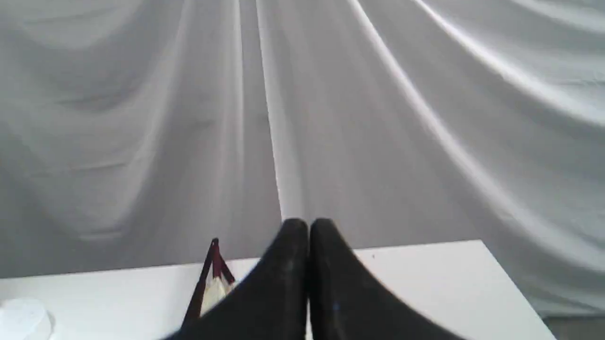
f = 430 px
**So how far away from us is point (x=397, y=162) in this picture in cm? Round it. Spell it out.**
One hundred forty-three centimetres.

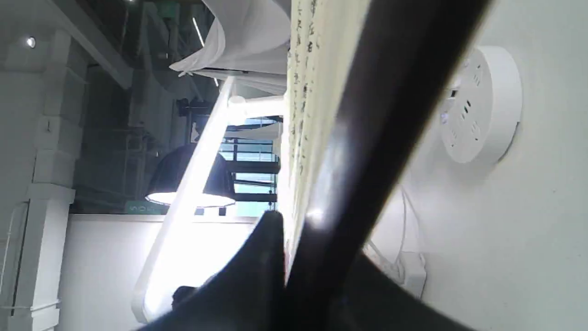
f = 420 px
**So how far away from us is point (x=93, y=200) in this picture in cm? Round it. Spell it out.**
Three hundred ninety-seven centimetres.

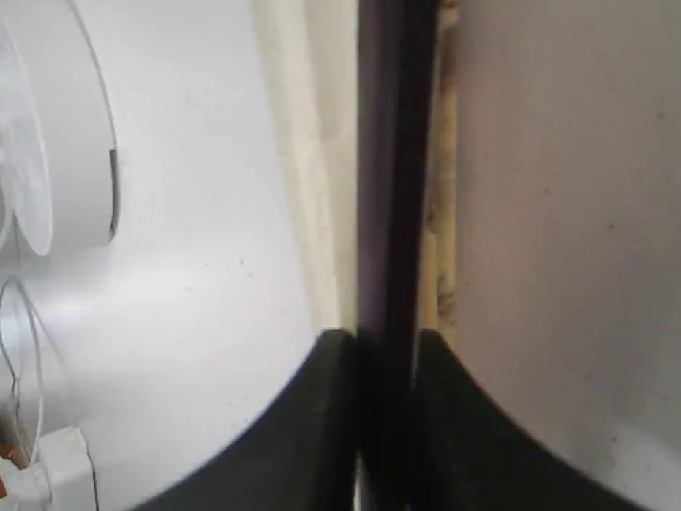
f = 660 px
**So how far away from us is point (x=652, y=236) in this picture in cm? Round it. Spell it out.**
Ten centimetres.

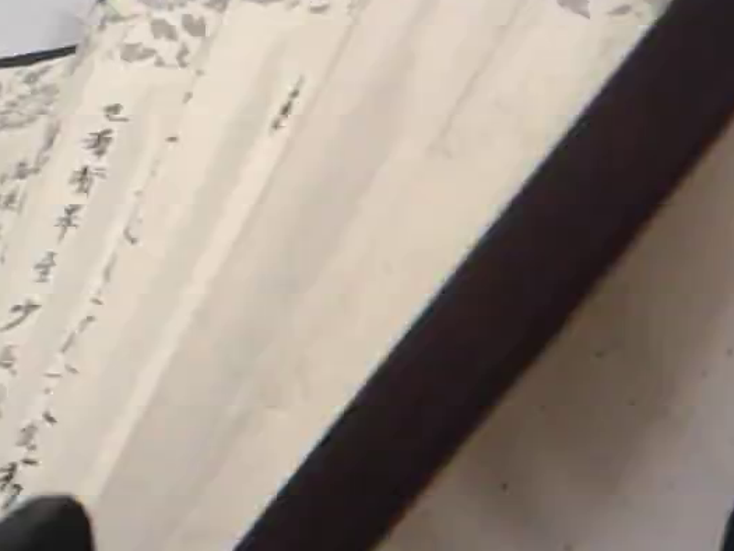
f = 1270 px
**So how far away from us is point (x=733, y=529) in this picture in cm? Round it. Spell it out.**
Eleven centimetres.

